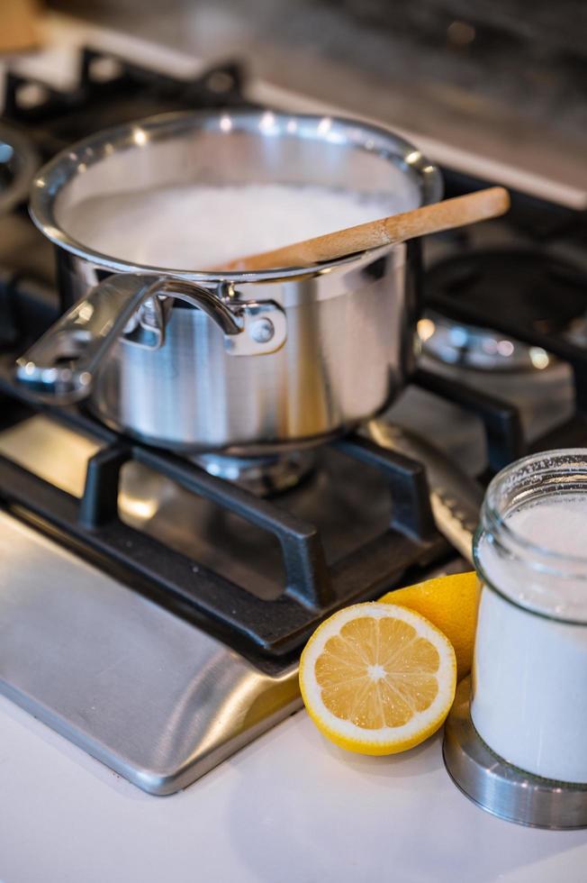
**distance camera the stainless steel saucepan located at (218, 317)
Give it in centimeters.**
Approx. 77.4 cm.

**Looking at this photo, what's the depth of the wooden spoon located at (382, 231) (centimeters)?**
Approx. 79.9 cm.

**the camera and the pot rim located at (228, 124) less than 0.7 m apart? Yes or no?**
No.

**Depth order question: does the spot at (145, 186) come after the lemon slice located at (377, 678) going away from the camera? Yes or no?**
Yes.

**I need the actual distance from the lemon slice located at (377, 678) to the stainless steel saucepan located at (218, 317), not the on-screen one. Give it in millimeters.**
Approx. 161 mm.

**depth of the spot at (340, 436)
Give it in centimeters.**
Approx. 86.7 cm.

